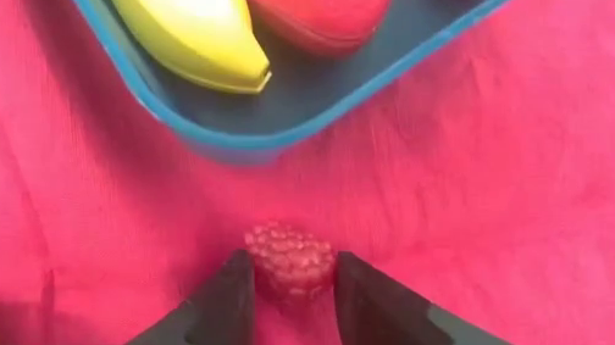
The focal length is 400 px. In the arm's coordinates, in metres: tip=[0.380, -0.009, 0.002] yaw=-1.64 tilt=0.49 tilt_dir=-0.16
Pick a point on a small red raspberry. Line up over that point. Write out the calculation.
Small red raspberry: pixel (289, 260)
Where the gripper would land: (290, 280)
Gap right in the picture: about 0.000 m
Gap up in the picture: about 0.006 m
Picture right, in the arm's axes = (cos(yaw), sin(yaw)) = (cos(-1.64), sin(-1.64)) = (-0.069, -0.998)
Picture up, in the arm's axes = (-sin(yaw), cos(yaw)) = (0.998, -0.069)
Move = gap right * picture right + gap up * picture up = 0.000 * (-0.069, -0.998) + 0.006 * (0.998, -0.069) = (0.006, 0.000) m
Target = tip + move = (0.380, -0.009) + (0.006, 0.000) = (0.386, -0.009) m
Length of the move = sqrt(0.006^2 + 0.000^2) = 0.006 m
Lined up already (within 0.02 m)? 0.006 < 0.02, so yes
